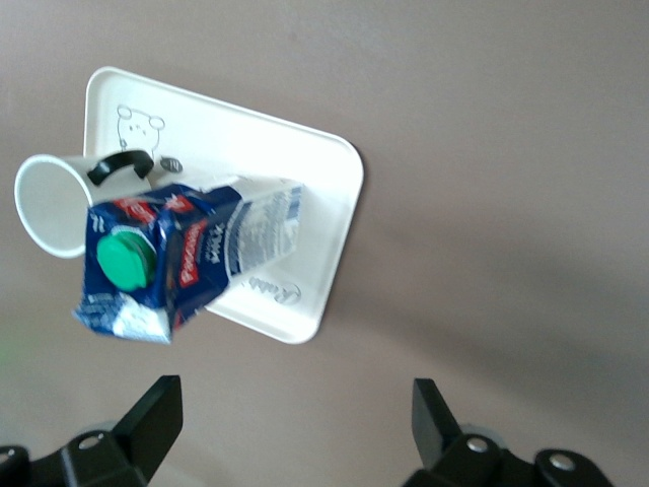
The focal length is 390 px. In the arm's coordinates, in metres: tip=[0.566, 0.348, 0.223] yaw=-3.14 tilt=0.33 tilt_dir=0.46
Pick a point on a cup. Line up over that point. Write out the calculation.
Cup: at (57, 188)
Going straight down, the gripper lands at: (382, 249)
Error right in the picture ≈ -0.322 m
Error up in the picture ≈ 0.057 m
Picture right, in the arm's axes = (cos(yaw), sin(yaw)) = (cos(-3.14), sin(-3.14)) = (-1.000, -0.002)
Picture up, in the arm's axes = (-sin(yaw), cos(yaw)) = (0.002, -1.000)
Move = error right × picture right + error up × picture up = -0.322 × (-1.000, -0.002) + 0.057 × (0.002, -1.000) = (0.322, -0.056) m
New position = tip + move = (0.566, 0.348) + (0.322, -0.056) = (0.888, 0.292) m
Distance to move = √(0.322² + (-0.056)²) = 0.327 m
Lined up to begin with (within 0.02 m)? 0.327 ≥ 0.02, so no
